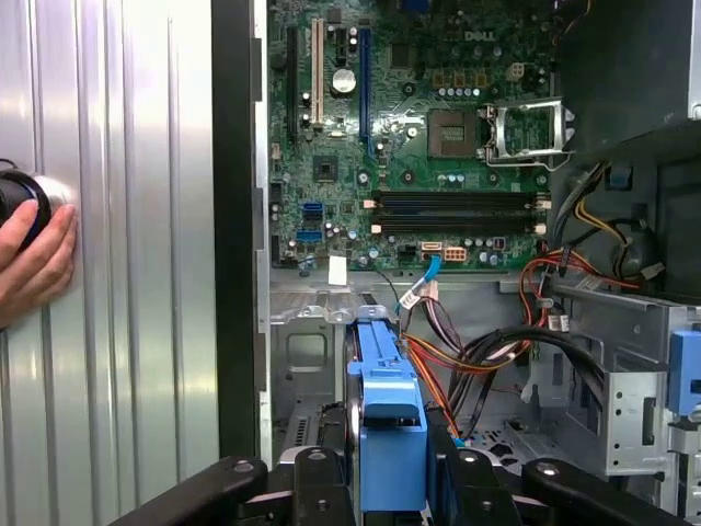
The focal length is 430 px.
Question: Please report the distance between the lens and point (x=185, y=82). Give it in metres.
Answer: About 0.379 m.

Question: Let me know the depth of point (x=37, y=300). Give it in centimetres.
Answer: About 36.8 cm.

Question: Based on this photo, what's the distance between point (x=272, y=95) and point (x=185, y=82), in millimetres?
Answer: About 82 mm.

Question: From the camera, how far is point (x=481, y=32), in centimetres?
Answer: About 36.8 cm.

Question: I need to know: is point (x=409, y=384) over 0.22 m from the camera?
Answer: No.

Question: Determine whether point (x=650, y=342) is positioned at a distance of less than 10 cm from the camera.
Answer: No.

